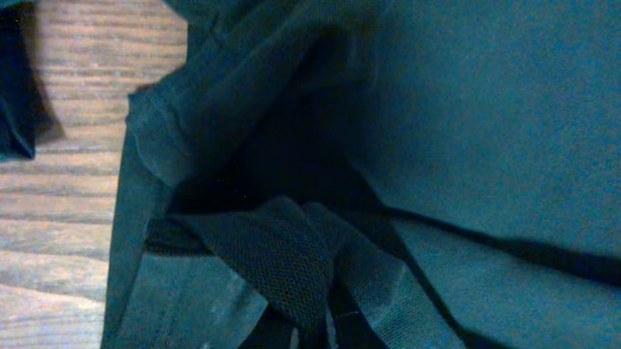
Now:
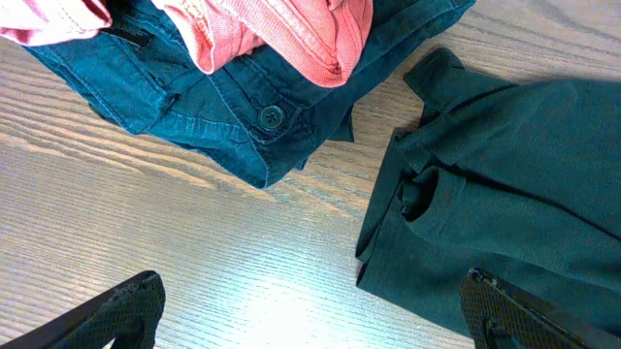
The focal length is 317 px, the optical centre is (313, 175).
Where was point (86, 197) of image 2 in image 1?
out of view
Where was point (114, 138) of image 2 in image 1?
out of view
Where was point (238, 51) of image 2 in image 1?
out of view
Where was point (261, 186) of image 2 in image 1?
out of view
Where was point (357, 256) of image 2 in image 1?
out of view
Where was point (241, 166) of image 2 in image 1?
out of view
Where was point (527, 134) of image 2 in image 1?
[409, 55]
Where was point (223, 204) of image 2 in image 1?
out of view
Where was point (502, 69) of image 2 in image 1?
out of view
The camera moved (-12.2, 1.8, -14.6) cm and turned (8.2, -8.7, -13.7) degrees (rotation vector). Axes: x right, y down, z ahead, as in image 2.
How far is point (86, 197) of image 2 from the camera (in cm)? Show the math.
Same point in image 1: out of view, so can't triangulate
Estimated depth ~ 30.9 cm
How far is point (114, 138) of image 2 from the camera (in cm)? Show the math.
Same point in image 1: out of view, so can't triangulate
Estimated depth ~ 31.3 cm
